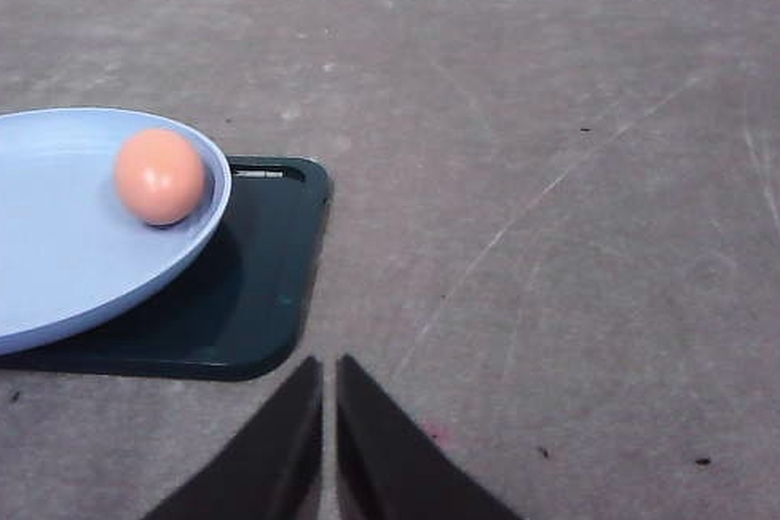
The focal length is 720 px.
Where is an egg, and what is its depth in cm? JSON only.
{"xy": [158, 166], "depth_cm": 33.9}
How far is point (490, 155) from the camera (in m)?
0.429
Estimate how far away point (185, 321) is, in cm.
30.6
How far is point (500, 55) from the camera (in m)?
0.559
